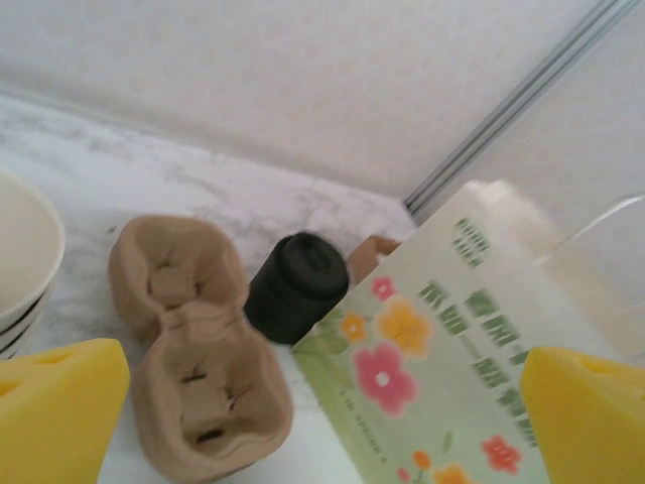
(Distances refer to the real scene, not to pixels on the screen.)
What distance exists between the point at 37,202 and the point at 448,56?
0.65 metres

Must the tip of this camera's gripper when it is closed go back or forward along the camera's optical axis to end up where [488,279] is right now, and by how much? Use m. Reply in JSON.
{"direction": "forward", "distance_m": 0.183}

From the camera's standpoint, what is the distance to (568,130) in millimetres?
712

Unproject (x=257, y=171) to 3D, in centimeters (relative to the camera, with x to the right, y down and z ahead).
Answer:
(-10.2, -10.9, 63.2)

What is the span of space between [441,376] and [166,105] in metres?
0.48

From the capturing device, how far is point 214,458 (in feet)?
0.81

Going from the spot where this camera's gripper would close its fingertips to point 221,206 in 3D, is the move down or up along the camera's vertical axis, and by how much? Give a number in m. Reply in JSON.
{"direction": "up", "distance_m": 0.075}

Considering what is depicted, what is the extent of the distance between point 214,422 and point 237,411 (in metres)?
0.02

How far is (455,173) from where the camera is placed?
2.856 ft

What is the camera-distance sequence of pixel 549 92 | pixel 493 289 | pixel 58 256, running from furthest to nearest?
pixel 549 92 > pixel 493 289 > pixel 58 256

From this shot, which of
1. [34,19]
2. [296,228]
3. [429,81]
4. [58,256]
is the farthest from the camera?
[429,81]

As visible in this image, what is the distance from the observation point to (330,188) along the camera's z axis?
2.421 ft

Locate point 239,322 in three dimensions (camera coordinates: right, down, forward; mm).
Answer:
(-69, 69, 333)

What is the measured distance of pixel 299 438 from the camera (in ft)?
1.23

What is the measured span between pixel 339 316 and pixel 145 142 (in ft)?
1.15

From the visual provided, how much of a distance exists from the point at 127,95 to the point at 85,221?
207mm

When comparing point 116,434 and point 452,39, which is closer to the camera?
point 116,434

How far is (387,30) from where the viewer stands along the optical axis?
0.56m

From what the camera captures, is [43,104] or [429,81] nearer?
[43,104]

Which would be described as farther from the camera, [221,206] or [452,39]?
[452,39]

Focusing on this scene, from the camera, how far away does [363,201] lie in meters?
0.79

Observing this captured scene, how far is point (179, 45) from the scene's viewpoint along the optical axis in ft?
1.58

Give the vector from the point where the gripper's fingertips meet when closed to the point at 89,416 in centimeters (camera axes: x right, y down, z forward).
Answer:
(-4.9, 0.7, -1.4)

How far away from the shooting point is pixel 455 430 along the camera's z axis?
313mm

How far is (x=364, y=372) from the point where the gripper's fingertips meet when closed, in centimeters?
29.1

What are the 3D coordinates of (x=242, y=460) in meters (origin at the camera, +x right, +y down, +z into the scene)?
(-0.052, 0.146, 0.259)
